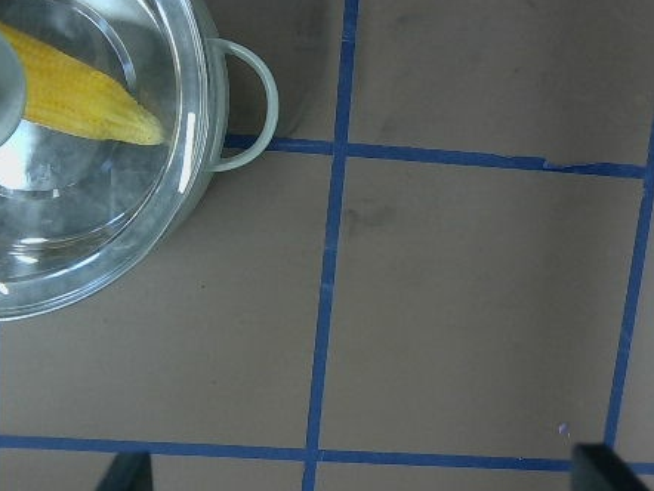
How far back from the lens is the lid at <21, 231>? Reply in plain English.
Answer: Relative to the camera, the lid at <21, 231> sits at a depth of 43.6 centimetres.
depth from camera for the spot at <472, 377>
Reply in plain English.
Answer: Seen from the camera, the spot at <472, 377> lies at a depth of 54.0 centimetres.
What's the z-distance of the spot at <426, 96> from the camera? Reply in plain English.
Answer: The range from the camera to the spot at <426, 96> is 49.2 centimetres.
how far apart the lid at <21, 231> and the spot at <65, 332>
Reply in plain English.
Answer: The actual distance between the lid at <21, 231> and the spot at <65, 332> is close to 10.1 centimetres.
